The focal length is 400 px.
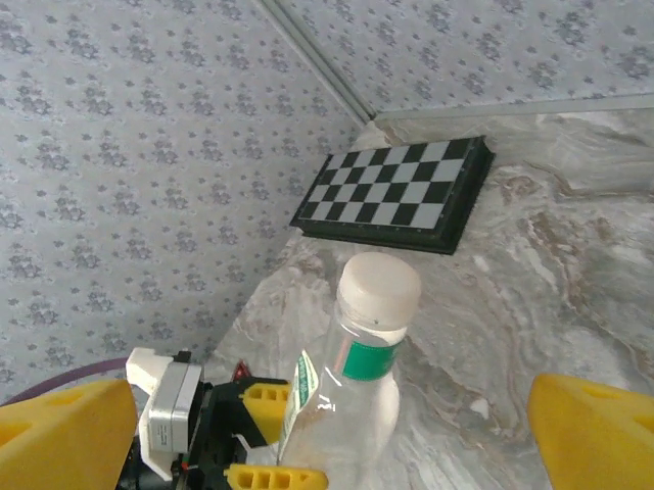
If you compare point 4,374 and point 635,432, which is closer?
point 635,432

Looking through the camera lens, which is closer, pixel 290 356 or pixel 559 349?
pixel 559 349

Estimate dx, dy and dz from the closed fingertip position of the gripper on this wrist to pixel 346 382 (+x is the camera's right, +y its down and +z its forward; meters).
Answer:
(0.009, 0.039, 0.122)

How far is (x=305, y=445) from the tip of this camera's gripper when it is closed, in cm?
17.5

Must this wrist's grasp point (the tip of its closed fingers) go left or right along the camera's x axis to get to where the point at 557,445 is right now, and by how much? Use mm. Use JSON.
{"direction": "right", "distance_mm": 48}

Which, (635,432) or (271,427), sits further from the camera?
(271,427)

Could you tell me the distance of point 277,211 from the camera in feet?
2.890

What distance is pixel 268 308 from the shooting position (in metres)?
0.764

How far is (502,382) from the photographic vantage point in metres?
0.420

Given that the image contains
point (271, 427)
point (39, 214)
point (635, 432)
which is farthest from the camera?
point (39, 214)

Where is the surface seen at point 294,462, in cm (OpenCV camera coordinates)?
(-2.2, 14.1, 25.7)

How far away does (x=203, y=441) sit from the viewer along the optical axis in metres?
0.270

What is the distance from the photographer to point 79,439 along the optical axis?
7.5cm

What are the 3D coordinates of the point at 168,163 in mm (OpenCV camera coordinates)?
(-296, -151, 733)

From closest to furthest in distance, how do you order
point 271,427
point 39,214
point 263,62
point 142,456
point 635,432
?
point 635,432 → point 142,456 → point 271,427 → point 39,214 → point 263,62

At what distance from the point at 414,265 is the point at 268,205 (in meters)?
0.397

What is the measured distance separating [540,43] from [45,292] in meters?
0.853

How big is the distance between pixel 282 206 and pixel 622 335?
0.660 meters

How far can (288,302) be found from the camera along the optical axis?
73.3 centimetres

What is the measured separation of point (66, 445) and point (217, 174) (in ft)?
2.486

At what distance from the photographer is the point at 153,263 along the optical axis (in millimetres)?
757

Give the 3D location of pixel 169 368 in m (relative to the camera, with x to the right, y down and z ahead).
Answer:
(-0.101, 0.078, 0.253)

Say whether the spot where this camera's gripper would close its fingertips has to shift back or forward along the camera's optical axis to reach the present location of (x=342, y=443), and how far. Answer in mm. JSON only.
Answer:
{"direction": "forward", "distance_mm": 139}

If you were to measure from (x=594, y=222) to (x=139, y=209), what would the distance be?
0.701m

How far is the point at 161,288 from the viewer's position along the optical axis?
0.775 metres

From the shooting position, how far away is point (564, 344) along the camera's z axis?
0.400m

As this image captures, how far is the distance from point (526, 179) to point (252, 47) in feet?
1.840
